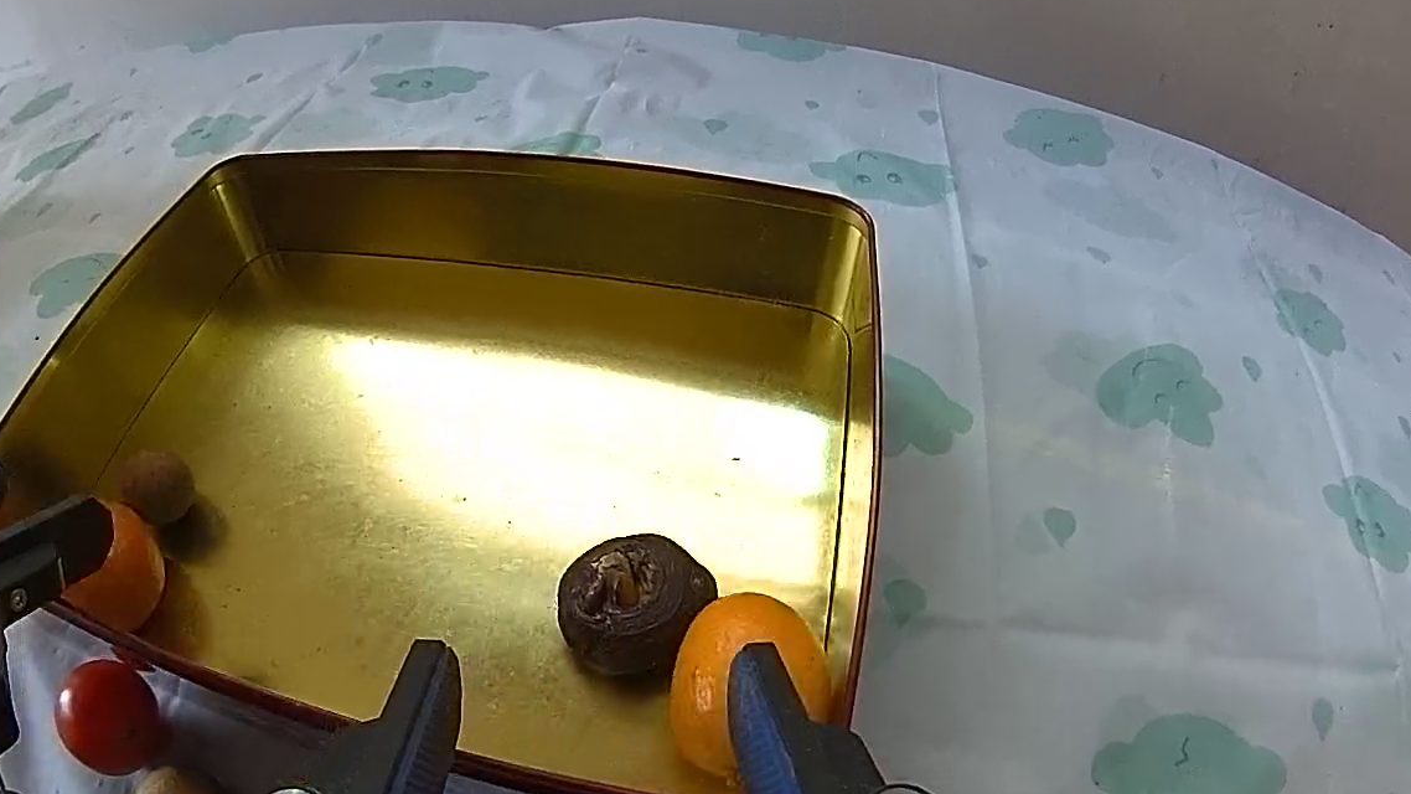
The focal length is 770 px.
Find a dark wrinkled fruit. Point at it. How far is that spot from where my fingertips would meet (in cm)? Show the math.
Where the fingertips would meet: at (599, 676), depth: about 12.9 cm
Dark wrinkled fruit: at (628, 601), depth: about 17.0 cm
Ahead = object depth - fingertip depth = 17.0 - 12.9 = 4.1 cm
Right of the fingertips: about 0.7 cm
Down from the fingertips: about -0.6 cm
Straight-line distance = sqrt(ahead^2 + right^2 + down^2) = sqrt(4.1^2 + 0.7^2 + (-0.6)^2) = 4.2 cm
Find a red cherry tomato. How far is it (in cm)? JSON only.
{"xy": [110, 723], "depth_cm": 15.3}
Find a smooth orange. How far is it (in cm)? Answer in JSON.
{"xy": [124, 589], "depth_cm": 17.8}
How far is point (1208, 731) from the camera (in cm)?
15.2
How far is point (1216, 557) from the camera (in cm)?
18.2
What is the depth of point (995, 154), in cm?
31.1
